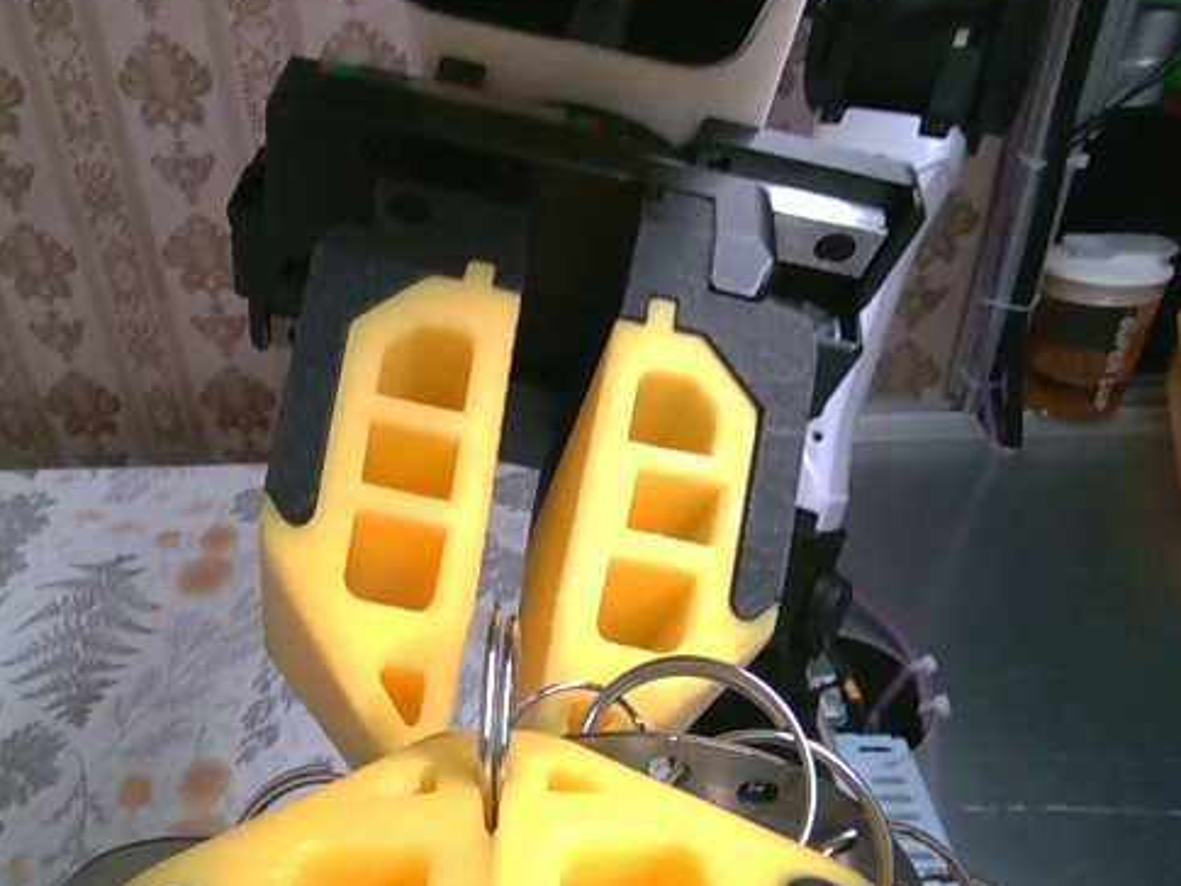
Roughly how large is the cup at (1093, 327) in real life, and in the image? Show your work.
True size ~ 14.5 cm
Opposite edges: (1068, 417), (1120, 234)
Apparent size = sqrt((1120 - 1068)**2 + (417 - 234)**2) = 190 px
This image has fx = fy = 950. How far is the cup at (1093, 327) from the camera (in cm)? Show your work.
Depth = focal length * true size / apparent size = 950 * 14.5 / 190 = 72.5 cm
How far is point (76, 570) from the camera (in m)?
0.690
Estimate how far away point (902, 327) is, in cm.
76.8
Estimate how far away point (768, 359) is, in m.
0.119
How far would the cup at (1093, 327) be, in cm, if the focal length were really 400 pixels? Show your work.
Depth = focal length * true size / apparent size = 400 * 14.5 / 190 = 30.5 cm
